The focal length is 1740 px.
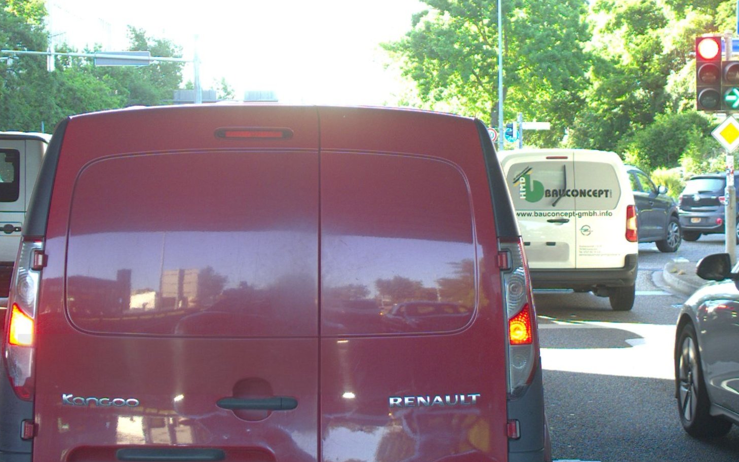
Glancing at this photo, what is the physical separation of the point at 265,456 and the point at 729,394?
520 cm

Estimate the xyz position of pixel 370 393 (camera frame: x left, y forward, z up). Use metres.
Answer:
(0.00, 5.08, -0.47)

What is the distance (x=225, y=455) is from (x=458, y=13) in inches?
2734

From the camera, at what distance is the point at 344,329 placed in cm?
510

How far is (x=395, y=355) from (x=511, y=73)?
69.5 metres

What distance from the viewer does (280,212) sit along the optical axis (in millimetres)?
5076

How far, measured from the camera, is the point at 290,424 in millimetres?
4978

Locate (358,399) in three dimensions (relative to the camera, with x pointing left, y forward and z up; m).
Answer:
(0.03, 5.07, -0.49)

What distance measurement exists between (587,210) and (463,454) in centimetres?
1394

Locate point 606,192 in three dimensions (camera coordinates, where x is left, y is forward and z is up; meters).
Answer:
(-2.58, 18.91, 0.41)

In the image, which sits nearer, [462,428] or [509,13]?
[462,428]

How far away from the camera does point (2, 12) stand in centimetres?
7812

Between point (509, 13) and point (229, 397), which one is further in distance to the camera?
point (509, 13)

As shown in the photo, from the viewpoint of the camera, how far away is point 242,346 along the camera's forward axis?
508cm

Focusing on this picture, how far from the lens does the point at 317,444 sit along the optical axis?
16.6 ft

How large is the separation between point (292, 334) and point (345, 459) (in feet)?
1.31

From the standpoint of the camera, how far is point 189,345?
5.07 metres

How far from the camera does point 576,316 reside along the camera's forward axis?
18.9 meters

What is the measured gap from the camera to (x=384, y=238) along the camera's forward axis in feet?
16.6

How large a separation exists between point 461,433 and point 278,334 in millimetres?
613
